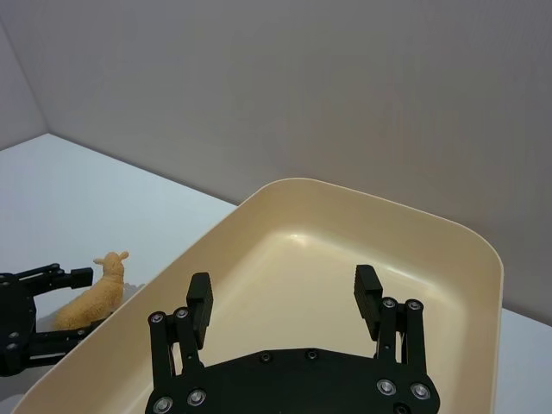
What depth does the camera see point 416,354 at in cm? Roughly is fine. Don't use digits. thirteen centimetres
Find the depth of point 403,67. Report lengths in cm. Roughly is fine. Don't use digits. twenty-eight centimetres
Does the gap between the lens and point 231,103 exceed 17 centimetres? yep
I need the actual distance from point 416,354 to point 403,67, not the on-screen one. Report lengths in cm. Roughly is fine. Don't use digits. twenty-three centimetres
